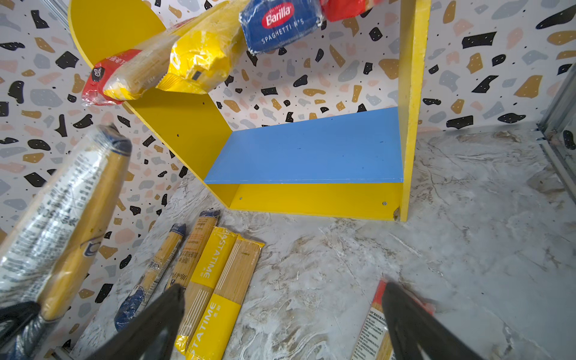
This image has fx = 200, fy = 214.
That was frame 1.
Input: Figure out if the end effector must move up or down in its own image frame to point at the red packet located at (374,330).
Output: down
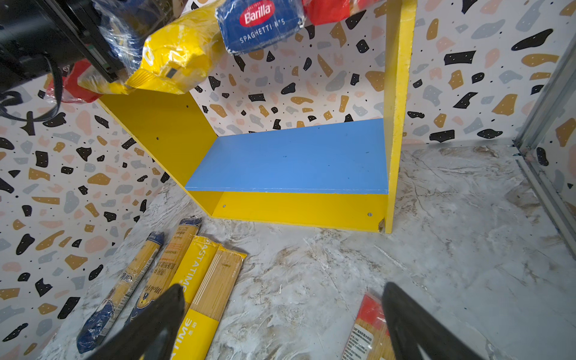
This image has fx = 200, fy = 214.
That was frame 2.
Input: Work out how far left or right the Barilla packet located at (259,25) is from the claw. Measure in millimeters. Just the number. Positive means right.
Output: -17
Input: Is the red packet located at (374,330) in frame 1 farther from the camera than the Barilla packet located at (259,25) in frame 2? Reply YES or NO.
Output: YES
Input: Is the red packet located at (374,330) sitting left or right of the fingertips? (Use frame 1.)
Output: right
